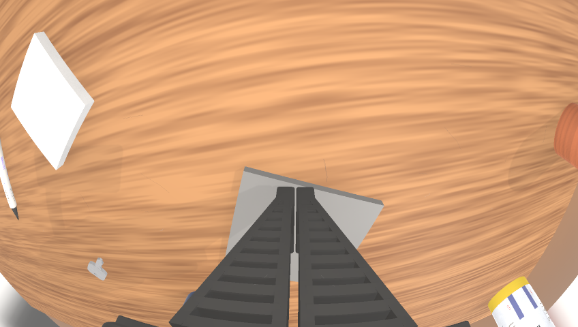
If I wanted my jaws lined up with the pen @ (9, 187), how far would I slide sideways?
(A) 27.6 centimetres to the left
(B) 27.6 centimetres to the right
(A)
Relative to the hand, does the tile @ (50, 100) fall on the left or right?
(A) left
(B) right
(A)
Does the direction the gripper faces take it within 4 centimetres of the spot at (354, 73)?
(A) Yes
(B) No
(B)
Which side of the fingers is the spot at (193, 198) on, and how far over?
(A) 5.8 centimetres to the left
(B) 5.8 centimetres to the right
(A)
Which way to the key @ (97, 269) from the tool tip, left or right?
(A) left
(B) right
(A)
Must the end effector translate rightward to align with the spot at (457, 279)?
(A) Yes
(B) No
(A)
